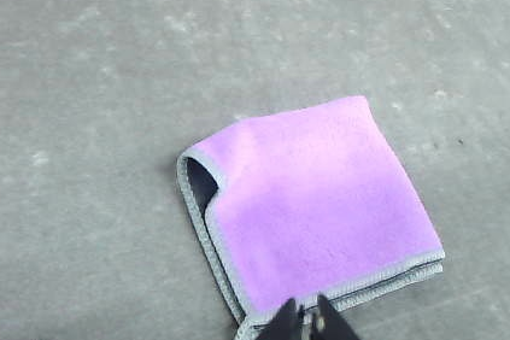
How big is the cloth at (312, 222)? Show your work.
Real span ≈ 12.3 cm
Edges: (274, 114), (343, 307)
Apparent span = √((343 − 274)² + (307 − 114)²) = 205 px
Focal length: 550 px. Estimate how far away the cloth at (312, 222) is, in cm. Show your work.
Distance from the camera = focal length × real span / apparent span = 550 × 12.3 / 205 = 33.0 cm
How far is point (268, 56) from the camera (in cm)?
41.0
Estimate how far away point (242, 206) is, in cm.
31.1
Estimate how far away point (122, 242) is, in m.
0.296
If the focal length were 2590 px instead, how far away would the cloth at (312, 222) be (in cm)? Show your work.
Distance from the camera = focal length × real span / apparent span = 2590 × 12.3 / 205 = 155.4 cm
